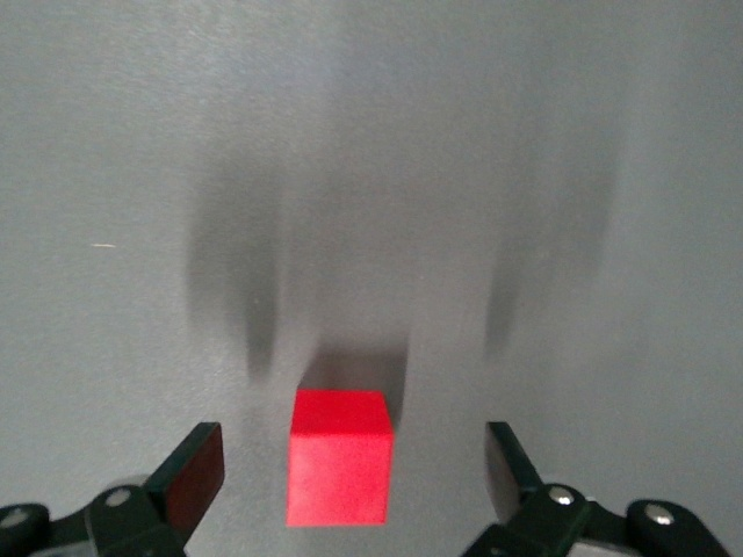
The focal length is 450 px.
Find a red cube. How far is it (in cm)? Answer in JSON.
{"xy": [341, 438], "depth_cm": 14.5}
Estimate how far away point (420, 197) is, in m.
0.174
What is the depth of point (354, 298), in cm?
17.8
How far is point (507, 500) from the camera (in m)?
0.120
